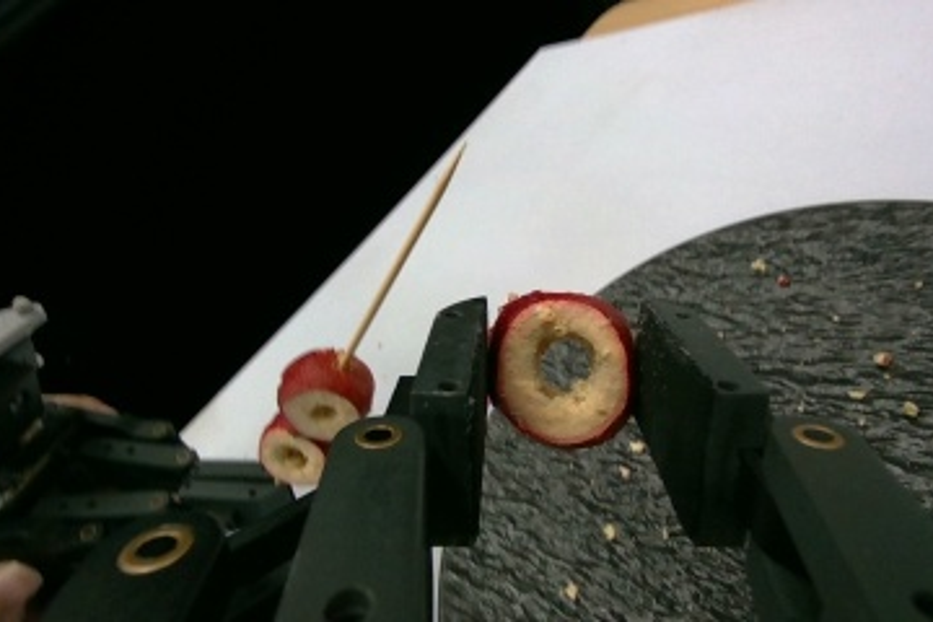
the round slice located at (558,333) aperture needed = 2.1 centimeters.
closer: the round slice located at (558,333) or the round black textured plate = The round slice.
